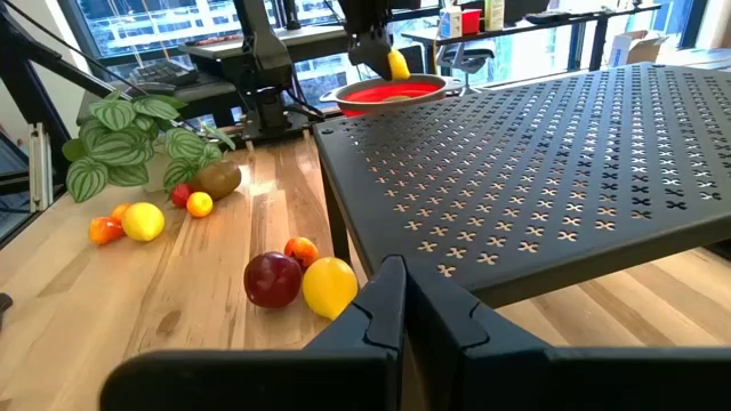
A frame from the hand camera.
1. Is it true or false that the lemon seen at column 143, row 220 lies on the side of the dark red apple seen at column 272, row 273 opposite the left?
Options: false | true
false
2. Which side of the image, right or left, is farther from the lemon seen at column 143, row 220?
Options: left | right
right
3. Suppose the tiny orange fruit seen at column 199, row 204 gets nudged to the left in the picture; would it end up more centred?
Options: yes | no
no
4. Sorting the image centre and the tiny orange fruit seen at column 199, row 204 by x descending, which comes first, the centre or the object?
Options: the object | the centre
the centre
